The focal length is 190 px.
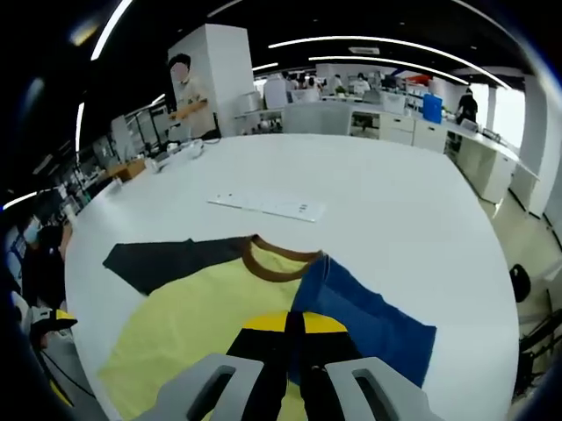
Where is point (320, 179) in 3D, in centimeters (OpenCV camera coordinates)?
(8.0, -11.8, 47.0)

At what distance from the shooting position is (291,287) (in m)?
0.247

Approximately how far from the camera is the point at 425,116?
61.18 inches

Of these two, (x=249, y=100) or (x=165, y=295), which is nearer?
(x=165, y=295)

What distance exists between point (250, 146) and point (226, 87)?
2642 millimetres

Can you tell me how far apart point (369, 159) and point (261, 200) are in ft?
1.256

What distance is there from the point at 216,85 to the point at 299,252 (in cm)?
318.4

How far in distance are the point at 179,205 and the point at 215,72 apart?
2.991m

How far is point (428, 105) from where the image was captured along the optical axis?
4.736 feet

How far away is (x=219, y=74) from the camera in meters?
2.141

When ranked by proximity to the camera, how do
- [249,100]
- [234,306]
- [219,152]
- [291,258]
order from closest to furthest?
[234,306] < [291,258] < [219,152] < [249,100]

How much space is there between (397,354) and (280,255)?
0.731 feet

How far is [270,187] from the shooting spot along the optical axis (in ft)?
1.546

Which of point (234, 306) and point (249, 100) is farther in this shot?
point (249, 100)

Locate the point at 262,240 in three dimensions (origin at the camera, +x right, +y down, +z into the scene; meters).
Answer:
(-0.047, 0.028, 0.323)

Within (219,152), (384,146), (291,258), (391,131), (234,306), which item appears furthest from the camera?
(391,131)

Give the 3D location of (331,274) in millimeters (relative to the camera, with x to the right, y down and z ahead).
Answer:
(58, 70, 248)

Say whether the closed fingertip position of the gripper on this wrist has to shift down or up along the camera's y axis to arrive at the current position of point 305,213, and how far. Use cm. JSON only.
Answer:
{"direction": "up", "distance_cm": 7.8}

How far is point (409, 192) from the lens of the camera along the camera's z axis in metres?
0.390

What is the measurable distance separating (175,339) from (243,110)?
2.863 meters

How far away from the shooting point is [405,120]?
4.989 ft

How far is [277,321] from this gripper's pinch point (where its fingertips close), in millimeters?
42

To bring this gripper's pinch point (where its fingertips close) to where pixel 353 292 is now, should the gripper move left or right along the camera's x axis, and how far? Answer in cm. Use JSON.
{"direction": "right", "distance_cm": 7.2}

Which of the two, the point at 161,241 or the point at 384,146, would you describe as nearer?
the point at 161,241

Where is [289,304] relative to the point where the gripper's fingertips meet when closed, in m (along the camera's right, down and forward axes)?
(-0.012, 0.049, 0.099)

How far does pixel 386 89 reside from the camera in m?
3.814

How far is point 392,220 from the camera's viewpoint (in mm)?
326
